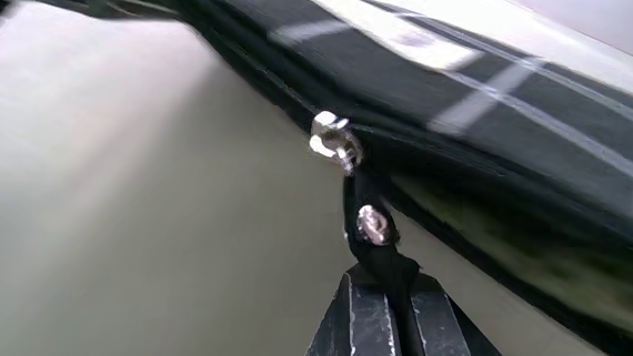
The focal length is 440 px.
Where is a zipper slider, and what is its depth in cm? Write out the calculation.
Location: (331, 141)
Edges: (312, 122), (362, 158)
Span in the image = sqrt((362 - 312)^2 + (158 - 122)^2) = 62 px
True span: about 1.3 cm
Depth = focal length * true span / span in the image = 440 * 1.3 / 62 = 9.2 cm
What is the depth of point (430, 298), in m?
0.074
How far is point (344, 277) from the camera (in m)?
0.079
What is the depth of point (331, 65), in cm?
10.0
